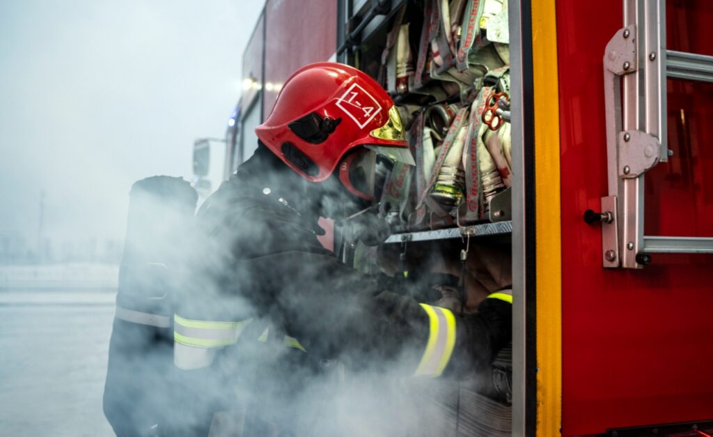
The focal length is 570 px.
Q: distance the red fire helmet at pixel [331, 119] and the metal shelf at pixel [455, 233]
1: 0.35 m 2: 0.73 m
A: 1: 0.35 m
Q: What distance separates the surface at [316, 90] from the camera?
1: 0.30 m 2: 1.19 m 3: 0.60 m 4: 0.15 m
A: 2: 1.19 m
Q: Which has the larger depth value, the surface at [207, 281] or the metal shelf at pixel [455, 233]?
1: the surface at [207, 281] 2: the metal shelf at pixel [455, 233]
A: 2: the metal shelf at pixel [455, 233]
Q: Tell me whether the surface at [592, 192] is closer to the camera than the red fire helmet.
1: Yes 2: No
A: 1: Yes
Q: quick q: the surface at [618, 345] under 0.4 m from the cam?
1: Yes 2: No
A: 2: No
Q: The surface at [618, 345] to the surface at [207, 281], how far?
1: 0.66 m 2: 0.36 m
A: 1: 0.66 m
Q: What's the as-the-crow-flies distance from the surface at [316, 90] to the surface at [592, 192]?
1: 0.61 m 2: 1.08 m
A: 1: 0.61 m
